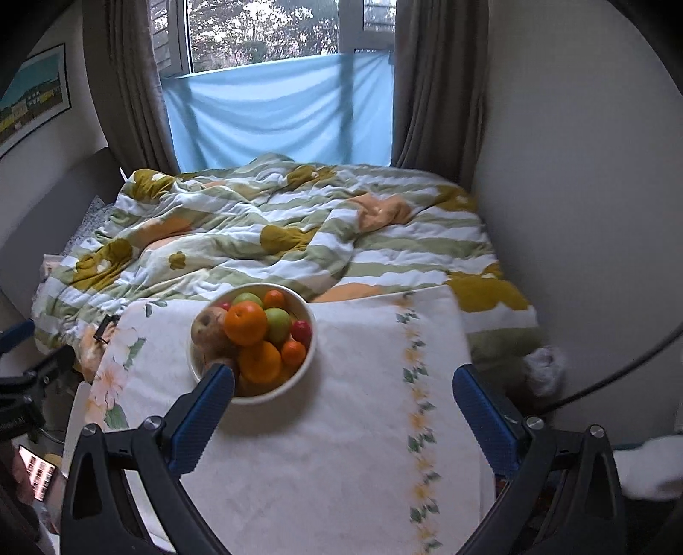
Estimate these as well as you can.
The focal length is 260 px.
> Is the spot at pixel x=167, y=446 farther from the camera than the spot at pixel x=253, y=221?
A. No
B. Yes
A. No
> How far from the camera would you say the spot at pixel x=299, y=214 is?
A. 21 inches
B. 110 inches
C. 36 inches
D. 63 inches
C. 36 inches
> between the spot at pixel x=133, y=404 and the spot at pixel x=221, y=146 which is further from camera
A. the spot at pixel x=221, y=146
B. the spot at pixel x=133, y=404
A. the spot at pixel x=221, y=146
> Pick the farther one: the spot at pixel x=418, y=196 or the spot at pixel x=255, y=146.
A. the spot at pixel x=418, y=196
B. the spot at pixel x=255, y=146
B. the spot at pixel x=255, y=146
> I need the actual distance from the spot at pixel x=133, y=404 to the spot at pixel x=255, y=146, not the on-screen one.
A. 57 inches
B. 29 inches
A. 57 inches
